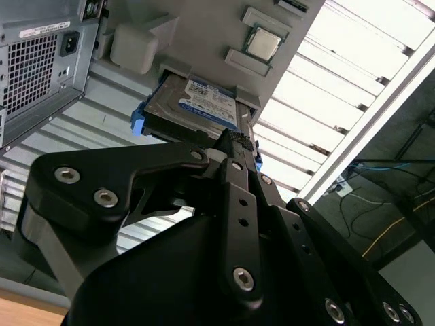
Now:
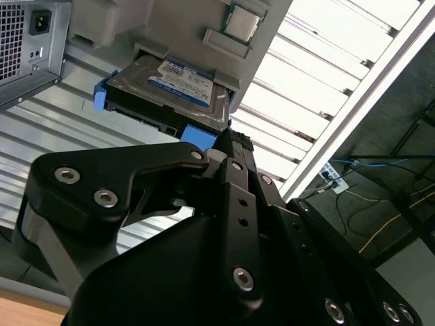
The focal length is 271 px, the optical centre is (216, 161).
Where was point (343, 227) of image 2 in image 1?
[347, 229]
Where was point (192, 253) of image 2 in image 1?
on the gripper
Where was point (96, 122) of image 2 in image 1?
[117, 135]
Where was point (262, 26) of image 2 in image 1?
[282, 47]
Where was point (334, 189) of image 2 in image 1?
[338, 192]
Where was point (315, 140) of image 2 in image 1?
[330, 153]
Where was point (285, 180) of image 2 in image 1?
[299, 191]
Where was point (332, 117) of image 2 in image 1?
[346, 131]
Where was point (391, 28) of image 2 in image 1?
[406, 48]
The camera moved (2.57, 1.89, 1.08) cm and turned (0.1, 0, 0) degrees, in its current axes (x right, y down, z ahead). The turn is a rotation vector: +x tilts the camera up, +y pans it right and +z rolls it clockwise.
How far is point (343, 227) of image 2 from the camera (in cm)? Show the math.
Match in image 1: (347, 229)
Lens distortion: small
Without the rotation = (347, 229) rotated by (-0.1, 0, 0) degrees = (347, 230)
Disparity in x = 347 - 343 = 4 px, too small to triangulate
Depth ≈ 158.8 cm
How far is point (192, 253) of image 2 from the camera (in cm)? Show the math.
Match in image 1: it moves with the camera, so can't triangulate
Depth ≈ 7.4 cm
